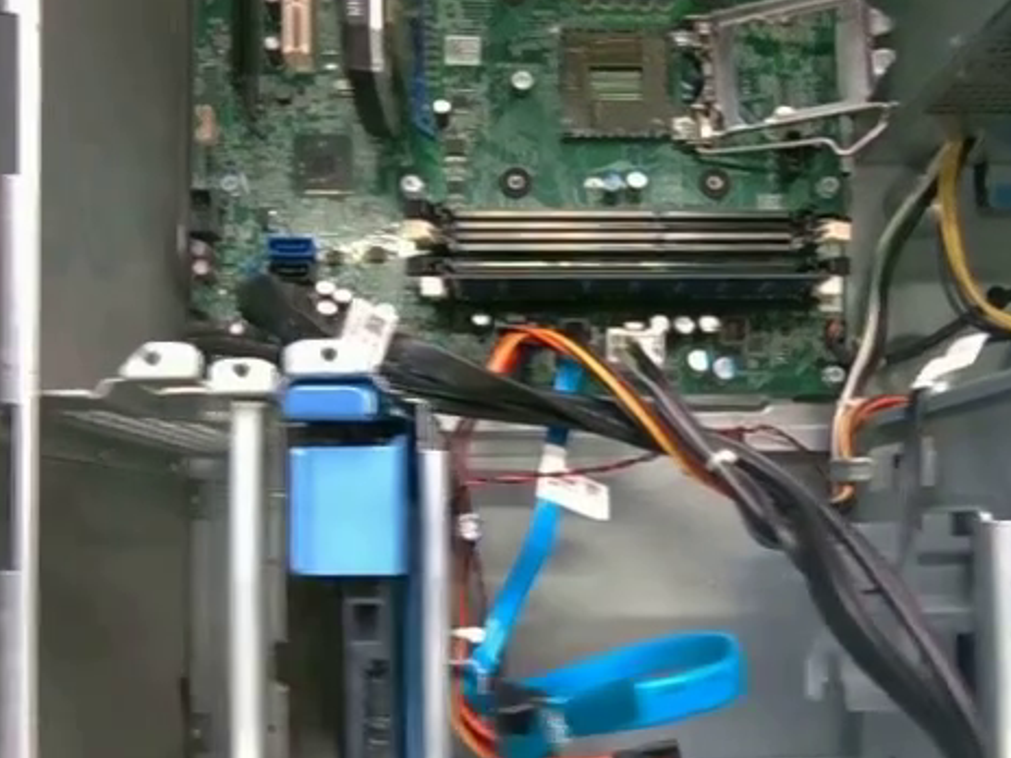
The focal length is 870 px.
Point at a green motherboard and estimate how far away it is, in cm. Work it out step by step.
Location: (545, 88)
Edges: (192, 180), (844, 180)
Span in the image = 844 - 192 = 652 px
True span ≈ 24.3 cm
Distance = focal length · true span / span in the image = 870 · 24.3 / 652 = 32.4 cm
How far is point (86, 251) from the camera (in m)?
0.22
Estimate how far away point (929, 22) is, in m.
0.28
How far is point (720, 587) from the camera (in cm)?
33.7
